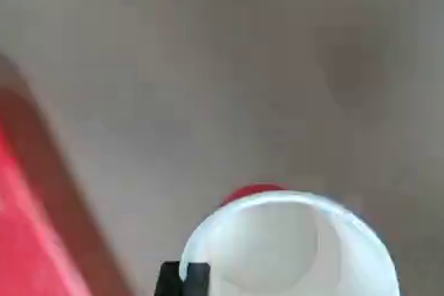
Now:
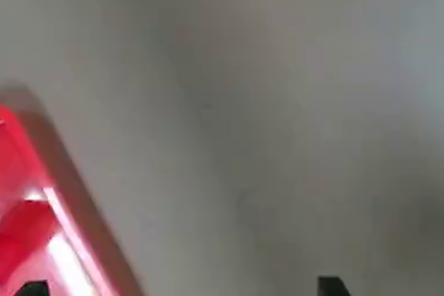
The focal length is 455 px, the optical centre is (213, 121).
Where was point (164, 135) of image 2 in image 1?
[215, 137]
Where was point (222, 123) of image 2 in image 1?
[310, 123]
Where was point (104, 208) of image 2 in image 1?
[121, 237]
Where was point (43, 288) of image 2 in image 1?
on the gripper
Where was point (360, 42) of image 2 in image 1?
out of view
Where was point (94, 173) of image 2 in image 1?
[105, 187]
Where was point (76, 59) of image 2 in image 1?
[76, 9]
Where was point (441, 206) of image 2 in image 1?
out of view
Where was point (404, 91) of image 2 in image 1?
out of view
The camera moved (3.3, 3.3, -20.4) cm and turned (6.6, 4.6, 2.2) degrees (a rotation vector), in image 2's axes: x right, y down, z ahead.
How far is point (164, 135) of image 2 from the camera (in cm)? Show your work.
Match in image 1: (215, 137)
Lens distortion: small
With the camera's turn undone = (215, 137) rotated by (-6.6, -4.6, -2.2) degrees = (180, 191)
Parallax in y = 191 - 135 = 56 px
Pixels from centre = 191 - 121 = 70 px
Depth = (focal length * move down - pixels from centre * move ahead) / parallax = (455 * 3.3 - 70 * (-20.4)) / 56 = (1501.5 - (-1428)) / 56 = 2929.5 / 56 = 52.3 cm
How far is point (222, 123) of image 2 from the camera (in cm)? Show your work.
Match in image 1: (310, 123)
Lens distortion: small
With the camera's turn undone = (310, 123) rotated by (-6.6, -4.6, -2.2) degrees = (274, 172)
Parallax in x = 274 - 222 = 52 px
Pixels from centre = 274 - 213 = 61 px
Depth = (focal length * move right - pixels from centre * move ahead) / parallax = (455 * 3.3 - 61 * (-20.4)) / 52 = (1501.5 - (-1244.4)) / 52 = 2745.9 / 52 = 52.8 cm
